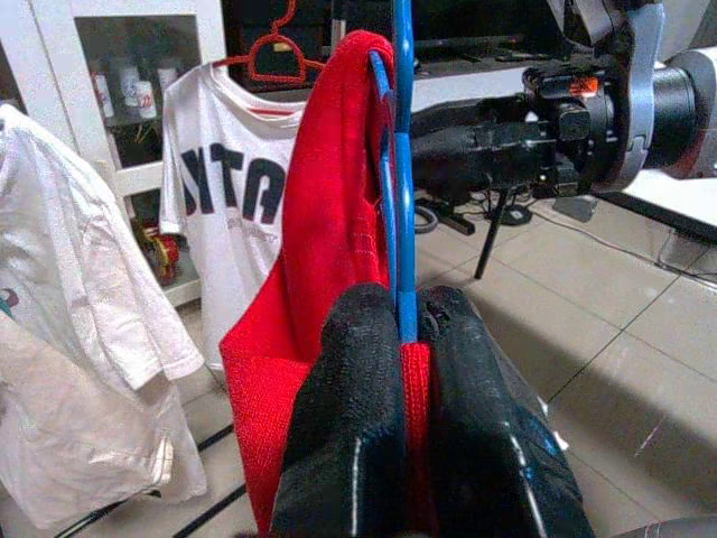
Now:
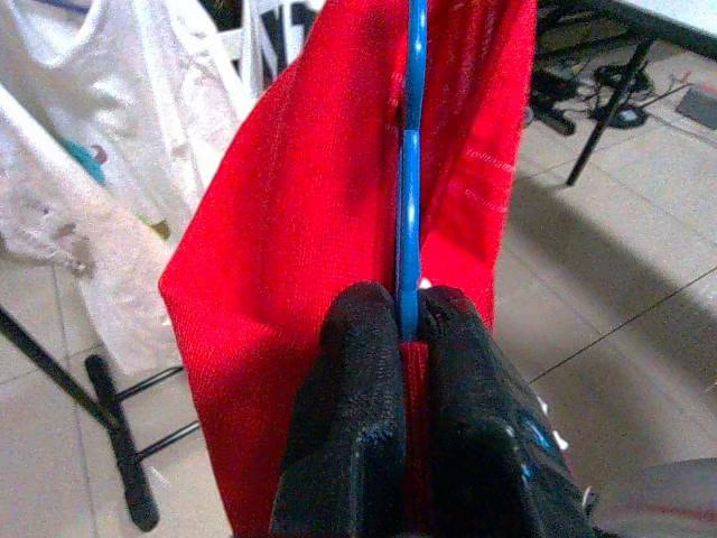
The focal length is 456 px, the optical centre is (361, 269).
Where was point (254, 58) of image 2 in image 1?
[177, 190]
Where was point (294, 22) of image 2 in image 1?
[213, 159]
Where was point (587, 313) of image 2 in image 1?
hidden
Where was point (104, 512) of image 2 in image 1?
out of view
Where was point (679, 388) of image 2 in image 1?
[605, 457]
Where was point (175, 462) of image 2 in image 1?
out of view
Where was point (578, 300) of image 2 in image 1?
hidden
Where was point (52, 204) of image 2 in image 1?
out of view
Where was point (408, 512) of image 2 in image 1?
on the gripper
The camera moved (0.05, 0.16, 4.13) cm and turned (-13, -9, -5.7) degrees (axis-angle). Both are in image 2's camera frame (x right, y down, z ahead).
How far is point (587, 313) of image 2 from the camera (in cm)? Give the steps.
In image 1: hidden, so can't triangulate
Depth by eye: about 116.0 cm
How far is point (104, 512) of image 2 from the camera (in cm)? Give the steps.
In image 1: out of view, so can't triangulate
Depth by eye: about 80.2 cm
